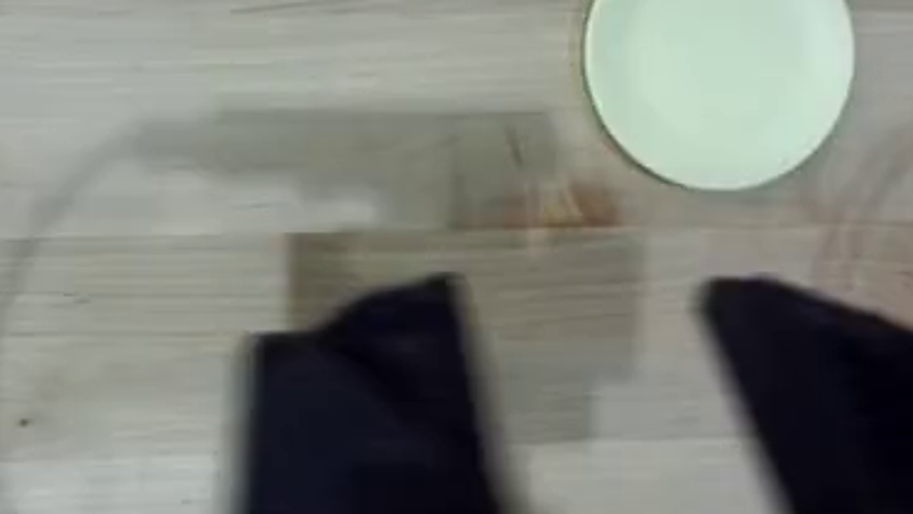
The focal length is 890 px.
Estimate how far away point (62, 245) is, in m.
0.364
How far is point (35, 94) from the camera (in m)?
0.363
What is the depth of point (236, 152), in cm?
36.8
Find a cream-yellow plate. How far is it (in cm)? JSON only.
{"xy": [720, 30], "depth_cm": 37.8}
